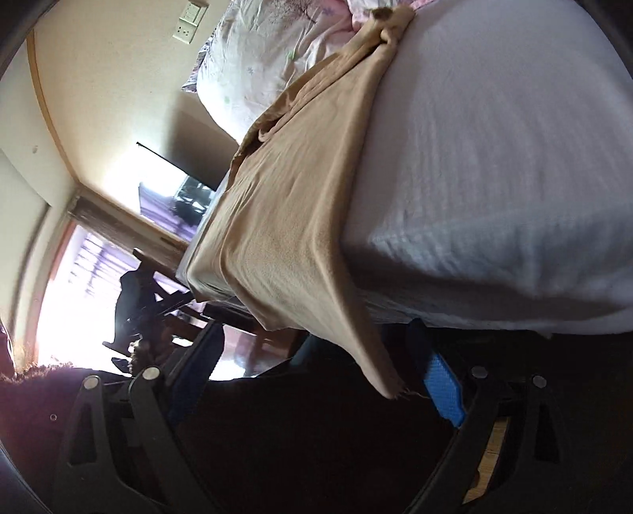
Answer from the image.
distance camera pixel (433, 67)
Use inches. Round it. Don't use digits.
four inches
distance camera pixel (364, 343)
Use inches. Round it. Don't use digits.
four inches
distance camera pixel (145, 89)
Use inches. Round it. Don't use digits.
twenty-seven inches
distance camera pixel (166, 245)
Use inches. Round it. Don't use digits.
ninety-six inches
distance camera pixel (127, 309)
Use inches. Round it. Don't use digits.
twelve inches
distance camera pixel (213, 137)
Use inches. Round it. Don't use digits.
thirty-seven inches
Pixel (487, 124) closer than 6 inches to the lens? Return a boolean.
true
